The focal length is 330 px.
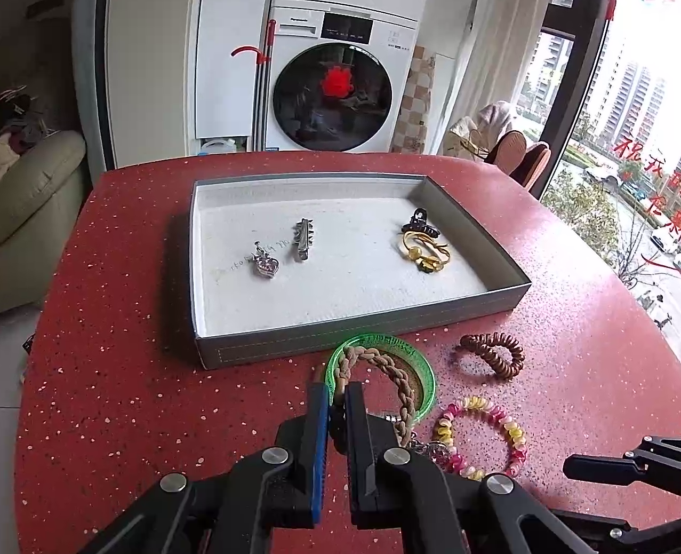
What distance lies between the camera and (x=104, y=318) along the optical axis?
0.216 meters

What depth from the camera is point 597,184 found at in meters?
3.510

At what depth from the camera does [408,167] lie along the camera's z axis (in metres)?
0.524

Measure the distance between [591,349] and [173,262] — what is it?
0.436m

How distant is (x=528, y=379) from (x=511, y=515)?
0.225 m

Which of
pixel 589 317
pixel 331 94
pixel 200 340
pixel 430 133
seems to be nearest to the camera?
pixel 200 340

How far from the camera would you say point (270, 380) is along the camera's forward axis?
205 millimetres

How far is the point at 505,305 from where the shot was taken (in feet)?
0.934

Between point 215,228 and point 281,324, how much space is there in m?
0.139

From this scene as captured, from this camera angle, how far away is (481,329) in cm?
27.2

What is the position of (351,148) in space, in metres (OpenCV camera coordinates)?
(0.048, -0.572, 1.383)

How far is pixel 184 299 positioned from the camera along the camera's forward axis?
0.801 ft

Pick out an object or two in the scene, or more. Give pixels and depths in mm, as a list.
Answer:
- washing machine (334,86): 1167 mm

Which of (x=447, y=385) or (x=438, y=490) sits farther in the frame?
(x=447, y=385)

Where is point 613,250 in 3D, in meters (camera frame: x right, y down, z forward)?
(3.623, -0.461, 3.273)

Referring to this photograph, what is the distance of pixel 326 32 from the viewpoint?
1.000 metres

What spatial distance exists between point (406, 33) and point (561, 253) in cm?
116.2

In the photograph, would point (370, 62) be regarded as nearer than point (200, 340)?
No
